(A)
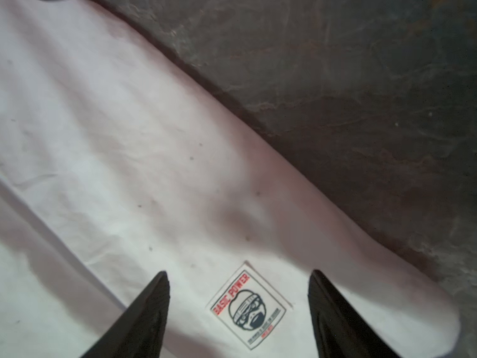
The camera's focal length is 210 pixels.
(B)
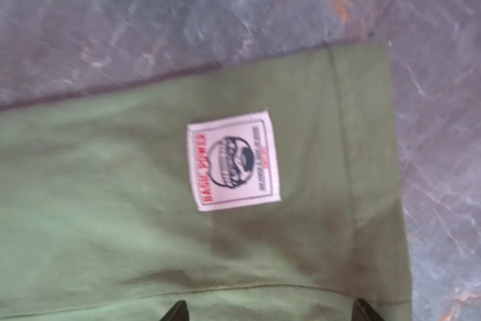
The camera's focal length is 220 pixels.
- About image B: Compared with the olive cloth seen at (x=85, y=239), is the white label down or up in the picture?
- up
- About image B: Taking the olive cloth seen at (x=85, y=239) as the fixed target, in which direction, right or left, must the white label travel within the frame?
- left
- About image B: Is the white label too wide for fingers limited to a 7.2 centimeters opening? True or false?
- false
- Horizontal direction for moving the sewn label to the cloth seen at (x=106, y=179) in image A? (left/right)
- left
